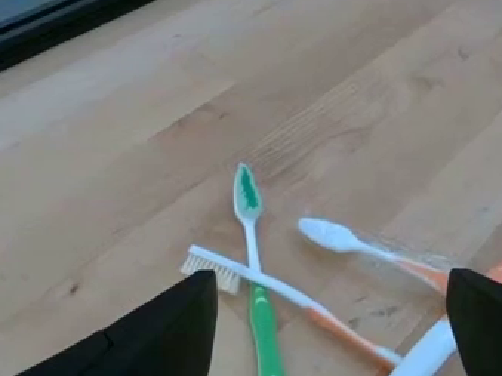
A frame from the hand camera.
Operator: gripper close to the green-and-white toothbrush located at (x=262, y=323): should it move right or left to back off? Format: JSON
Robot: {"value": "right"}
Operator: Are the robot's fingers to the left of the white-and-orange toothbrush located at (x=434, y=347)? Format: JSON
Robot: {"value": true}
